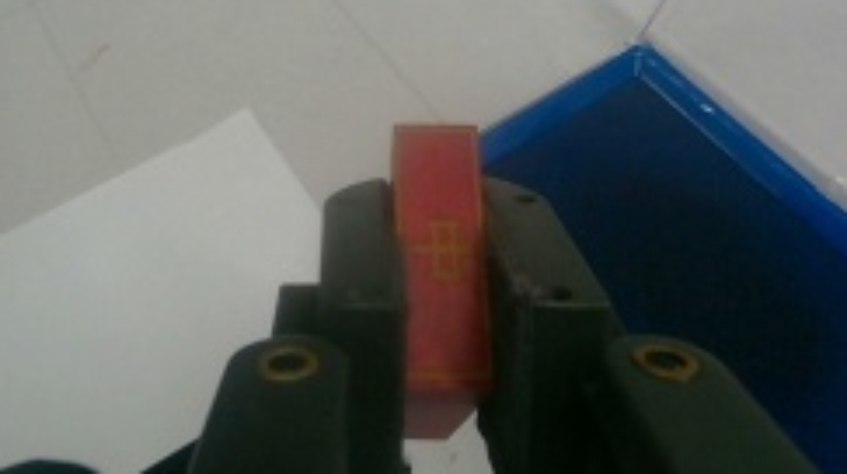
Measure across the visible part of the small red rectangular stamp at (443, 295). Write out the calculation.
True size ≈ 3.9 cm
Endpoints: (434, 128), (452, 434)
Size in the image = √((452 − 434)² + (434 − 128)²) = 307 px
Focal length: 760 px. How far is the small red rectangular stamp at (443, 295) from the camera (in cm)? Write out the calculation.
Distance = focal length × true size ÷ size in the image = 760 × 3.9 ÷ 307 = 9.7 cm
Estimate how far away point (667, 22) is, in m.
0.249
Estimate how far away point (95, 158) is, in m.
0.238
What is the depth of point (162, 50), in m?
0.260
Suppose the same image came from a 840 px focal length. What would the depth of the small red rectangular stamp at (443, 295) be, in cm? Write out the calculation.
Distance = focal length × true size ÷ size in the image = 840 × 3.9 ÷ 307 = 10.7 cm
